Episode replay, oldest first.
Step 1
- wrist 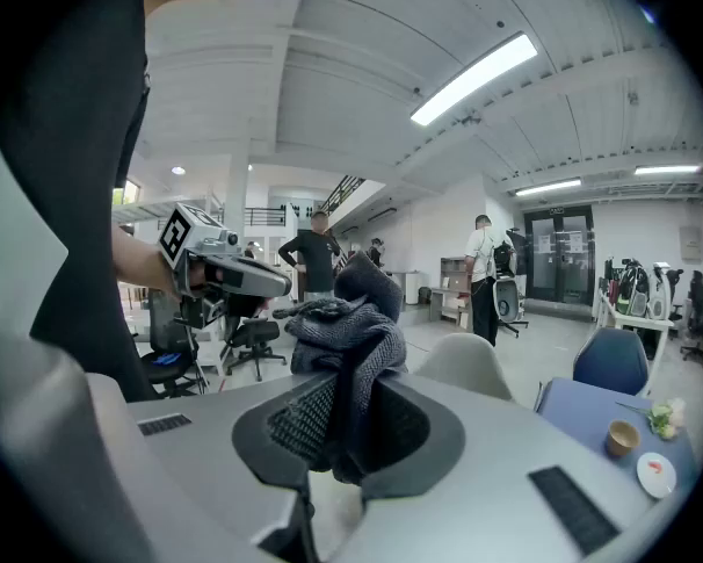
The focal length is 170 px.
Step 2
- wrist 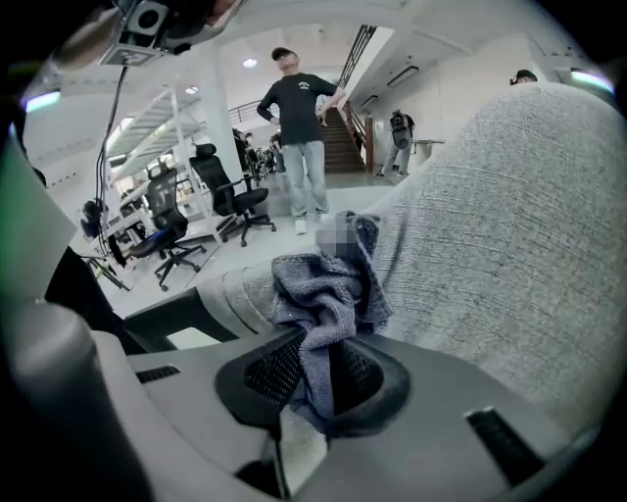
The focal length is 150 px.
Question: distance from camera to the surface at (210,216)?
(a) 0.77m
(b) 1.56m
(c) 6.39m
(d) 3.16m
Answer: b

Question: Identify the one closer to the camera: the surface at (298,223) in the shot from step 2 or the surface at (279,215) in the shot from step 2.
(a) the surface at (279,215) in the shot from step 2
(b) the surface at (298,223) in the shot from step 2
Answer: b

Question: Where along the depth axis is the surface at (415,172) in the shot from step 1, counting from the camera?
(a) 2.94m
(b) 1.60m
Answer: a

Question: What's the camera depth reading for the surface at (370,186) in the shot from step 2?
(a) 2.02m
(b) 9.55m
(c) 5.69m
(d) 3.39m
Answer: a

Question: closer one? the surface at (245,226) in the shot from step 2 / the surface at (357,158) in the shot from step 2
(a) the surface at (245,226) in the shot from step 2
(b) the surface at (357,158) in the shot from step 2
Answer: a

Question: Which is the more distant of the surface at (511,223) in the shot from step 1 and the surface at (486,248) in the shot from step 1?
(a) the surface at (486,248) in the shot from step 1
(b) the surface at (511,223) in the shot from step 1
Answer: b

